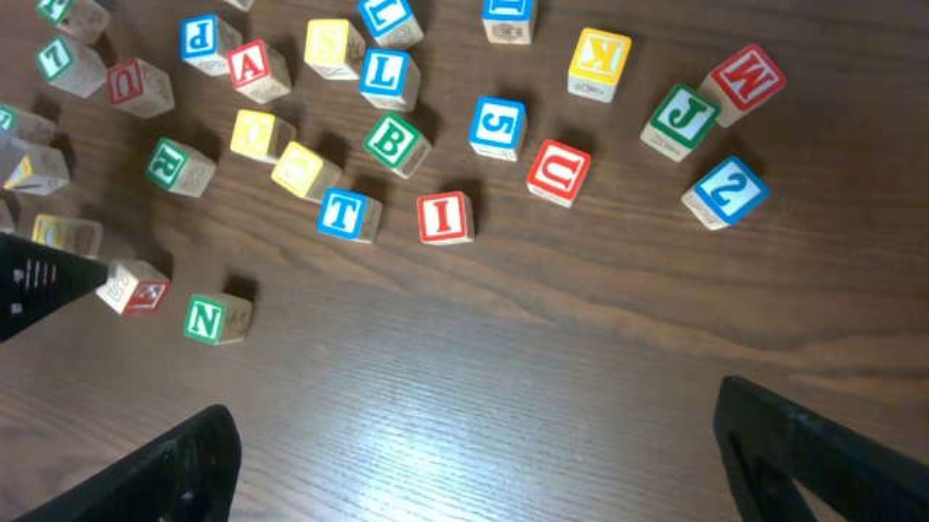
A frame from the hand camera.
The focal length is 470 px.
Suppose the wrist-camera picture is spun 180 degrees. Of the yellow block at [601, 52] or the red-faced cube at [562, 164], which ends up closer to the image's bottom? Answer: the yellow block
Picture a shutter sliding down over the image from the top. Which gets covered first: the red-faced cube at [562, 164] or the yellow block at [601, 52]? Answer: the yellow block
